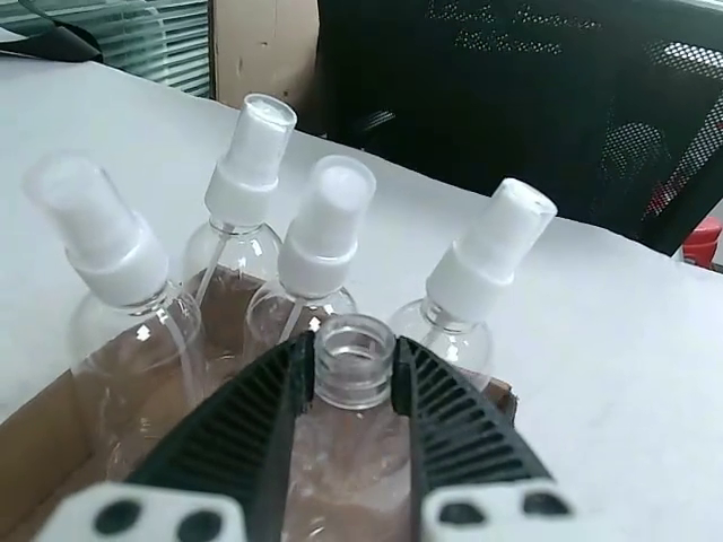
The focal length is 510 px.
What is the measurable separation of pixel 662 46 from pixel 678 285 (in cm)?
18.2

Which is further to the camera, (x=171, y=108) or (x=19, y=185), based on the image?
(x=171, y=108)

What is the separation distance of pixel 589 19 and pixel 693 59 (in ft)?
0.277

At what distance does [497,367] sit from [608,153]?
0.952 ft

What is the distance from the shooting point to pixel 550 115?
470mm

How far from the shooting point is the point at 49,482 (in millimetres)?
196

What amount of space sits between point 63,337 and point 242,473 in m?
0.222

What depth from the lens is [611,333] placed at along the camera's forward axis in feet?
1.106

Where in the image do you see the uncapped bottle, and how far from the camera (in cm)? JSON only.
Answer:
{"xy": [353, 365], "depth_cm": 13.3}

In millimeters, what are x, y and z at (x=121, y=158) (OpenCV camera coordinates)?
(-195, -88, 399)

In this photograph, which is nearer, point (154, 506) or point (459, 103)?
point (154, 506)

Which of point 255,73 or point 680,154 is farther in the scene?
point 255,73

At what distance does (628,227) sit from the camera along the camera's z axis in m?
0.537

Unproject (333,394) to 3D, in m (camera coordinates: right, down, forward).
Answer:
(-0.010, 0.032, 0.132)

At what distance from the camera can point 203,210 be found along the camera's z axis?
0.364 meters

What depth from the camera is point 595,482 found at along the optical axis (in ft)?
0.813

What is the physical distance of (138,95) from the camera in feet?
1.603

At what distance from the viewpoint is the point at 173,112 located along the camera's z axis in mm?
475
